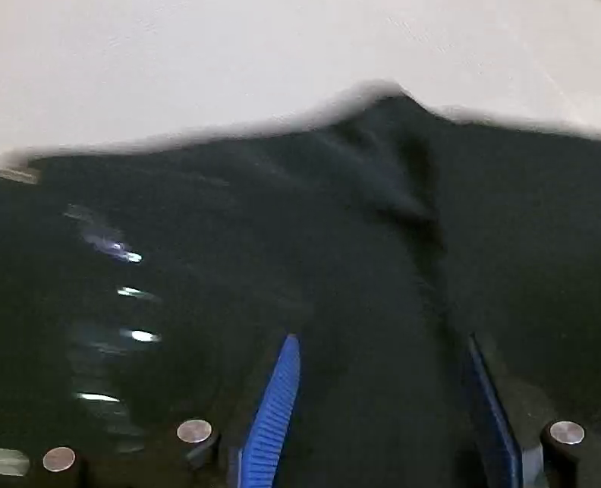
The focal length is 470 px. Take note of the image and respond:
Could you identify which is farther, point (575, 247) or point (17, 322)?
point (575, 247)

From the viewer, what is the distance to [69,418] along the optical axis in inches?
6.03

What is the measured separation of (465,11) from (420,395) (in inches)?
13.27

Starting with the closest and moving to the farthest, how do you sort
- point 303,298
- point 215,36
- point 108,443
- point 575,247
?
point 108,443
point 303,298
point 575,247
point 215,36

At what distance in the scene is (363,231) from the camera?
216mm

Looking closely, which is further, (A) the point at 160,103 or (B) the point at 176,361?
(A) the point at 160,103

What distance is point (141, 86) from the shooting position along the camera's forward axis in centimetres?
26.6

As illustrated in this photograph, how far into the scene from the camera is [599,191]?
0.818 ft

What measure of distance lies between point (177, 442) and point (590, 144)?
0.315 metres

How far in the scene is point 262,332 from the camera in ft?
0.602

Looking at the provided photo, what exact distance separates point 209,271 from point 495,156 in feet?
0.563

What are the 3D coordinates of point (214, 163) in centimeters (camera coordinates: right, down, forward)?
(-4.2, -3.8, 22.2)

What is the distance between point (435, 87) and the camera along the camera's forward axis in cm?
28.8

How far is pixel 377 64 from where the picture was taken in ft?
0.970

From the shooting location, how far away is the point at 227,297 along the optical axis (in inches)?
7.47

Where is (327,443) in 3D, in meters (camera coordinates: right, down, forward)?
(0.008, 0.074, 0.162)

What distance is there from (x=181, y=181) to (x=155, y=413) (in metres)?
0.106

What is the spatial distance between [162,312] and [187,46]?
19.2cm

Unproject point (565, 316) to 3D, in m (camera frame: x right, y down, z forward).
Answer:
(0.128, 0.037, 0.201)

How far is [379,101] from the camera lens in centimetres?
25.3

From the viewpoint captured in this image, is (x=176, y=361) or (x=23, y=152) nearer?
(x=176, y=361)

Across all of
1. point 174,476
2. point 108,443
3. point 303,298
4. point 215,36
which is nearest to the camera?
point 174,476

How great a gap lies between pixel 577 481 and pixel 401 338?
0.132 metres
